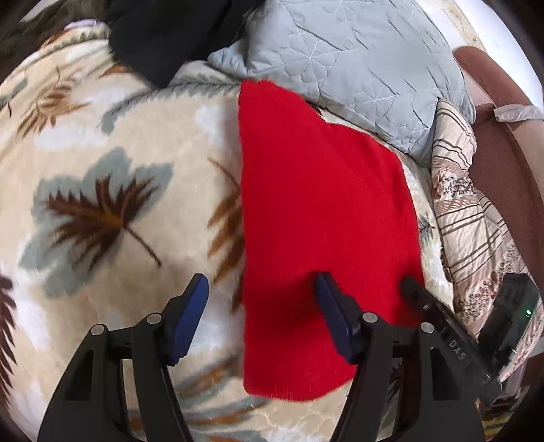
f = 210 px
distance camera the point at [288, 100]
a. 10.9 centimetres
b. 18.7 centimetres
Answer:
b
Report the depth value at the blanket at [102, 204].
a. 13.7 centimetres
b. 42.2 centimetres
c. 24.1 centimetres
Answer:
a
When you look at this picture and think about how far things are from the camera, which would you say is nearer, the red knitted garment at [319, 210] or the grey quilted pillow at [357, 68]?
a. the red knitted garment
b. the grey quilted pillow
Answer:
a
Which is farther out, the point at [113, 78] or the point at [123, 301]?
a. the point at [113, 78]
b. the point at [123, 301]
Answer:
a
